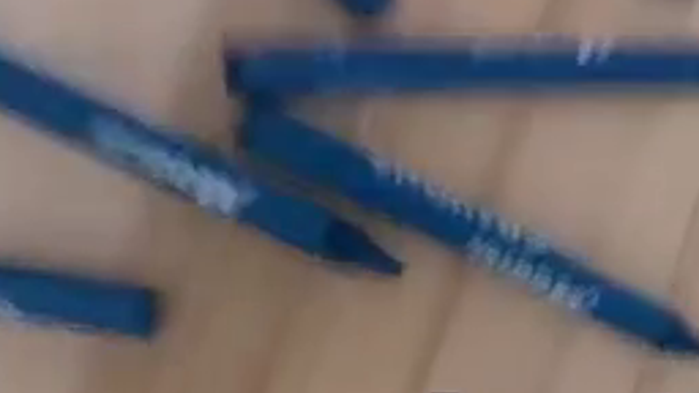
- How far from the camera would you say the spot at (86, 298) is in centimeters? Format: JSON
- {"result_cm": 13.7}
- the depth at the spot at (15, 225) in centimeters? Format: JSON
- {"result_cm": 13.9}
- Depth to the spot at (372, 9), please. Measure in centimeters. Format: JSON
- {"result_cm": 14.0}
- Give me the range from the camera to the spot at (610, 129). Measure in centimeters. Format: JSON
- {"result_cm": 14.6}
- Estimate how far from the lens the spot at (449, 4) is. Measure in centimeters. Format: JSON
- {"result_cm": 14.3}
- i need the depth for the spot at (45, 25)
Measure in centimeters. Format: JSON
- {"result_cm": 13.9}
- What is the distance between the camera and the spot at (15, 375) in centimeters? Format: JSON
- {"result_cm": 14.0}
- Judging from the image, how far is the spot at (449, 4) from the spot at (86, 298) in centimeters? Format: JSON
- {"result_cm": 7.1}
